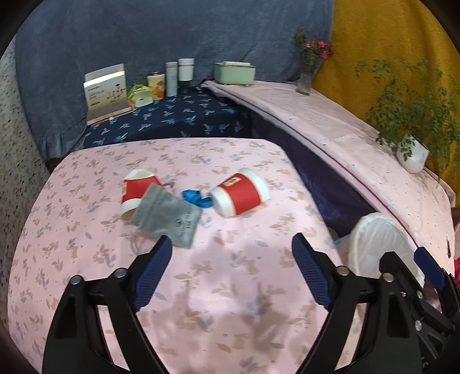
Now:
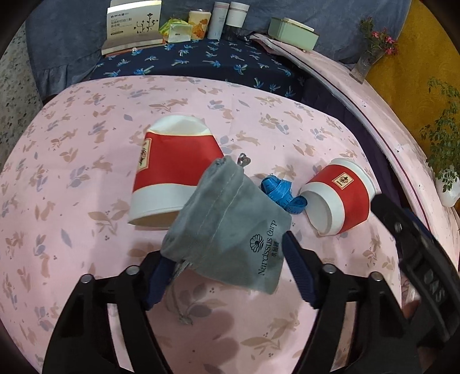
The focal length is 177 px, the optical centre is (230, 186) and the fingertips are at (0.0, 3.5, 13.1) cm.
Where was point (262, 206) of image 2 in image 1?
[177, 204]
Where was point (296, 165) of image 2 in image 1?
[211, 182]
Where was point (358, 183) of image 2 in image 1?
[245, 180]
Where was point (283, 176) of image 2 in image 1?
[201, 189]
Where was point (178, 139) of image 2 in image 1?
[139, 181]
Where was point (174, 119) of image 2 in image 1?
[134, 172]
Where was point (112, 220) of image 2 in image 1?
[113, 223]
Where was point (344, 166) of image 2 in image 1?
[238, 173]
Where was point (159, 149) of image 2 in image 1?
[131, 187]
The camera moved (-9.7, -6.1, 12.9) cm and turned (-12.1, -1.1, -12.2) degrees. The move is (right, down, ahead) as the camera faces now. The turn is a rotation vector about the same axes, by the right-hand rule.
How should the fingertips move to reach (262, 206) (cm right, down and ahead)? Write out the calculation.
In image 1: (177, 204)
Lens distortion: small
With the camera's turn undone = (177, 204) rotated by (12.1, 1.1, 12.2) degrees = (182, 155)
Disparity in x = 182 - 262 = -80 px
Pixels from centre = 182 - 230 = -48 px
Depth = (focal length * move right - pixels from centre * move ahead) / disparity = (177 * (-9.7) - (-48) * 12.9) / (-80) = (-1716.9 - (-619.2)) / (-80) = -1097.7 / (-80) = 13.7 cm
Right of the camera = (x - centre x) * depth / focal length = (262 - 230) * 13.7 / 177 = 2.5 cm
Down from the camera = (y - centre y) * depth / focal length = (206 - 186) * 13.7 / 177 = 1.5 cm
Offset = (right, down, depth) - fingertips = (2.5, 1.5, 13.7) - (0.0, 3.5, 13.1) = (2.5, -2.0, 0.6) cm
Is that point where the fingertips would close? maybe
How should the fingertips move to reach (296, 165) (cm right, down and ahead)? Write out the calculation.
In image 1: (211, 182)
Lens distortion: small
With the camera's turn undone = (211, 182) rotated by (12.1, 1.1, 12.2) degrees = (219, 140)
Disparity in x = 219 - 296 = -77 px
Pixels from centre = 219 - 230 = -11 px
Depth = (focal length * move right - pixels from centre * move ahead) / disparity = (177 * (-9.7) - (-11) * 12.9) / (-77) = (-1716.9 - (-141.9)) / (-77) = -1575 / (-77) = 20.5 cm
Right of the camera: about 8.0 cm
Down from the camera: about -2.6 cm
Offset = (right, down, depth) - fingertips = (8.0, -2.6, 20.5) - (0.0, 3.5, 13.1) = (8.0, -6.1, 7.4) cm
Is that point where the fingertips would close? no
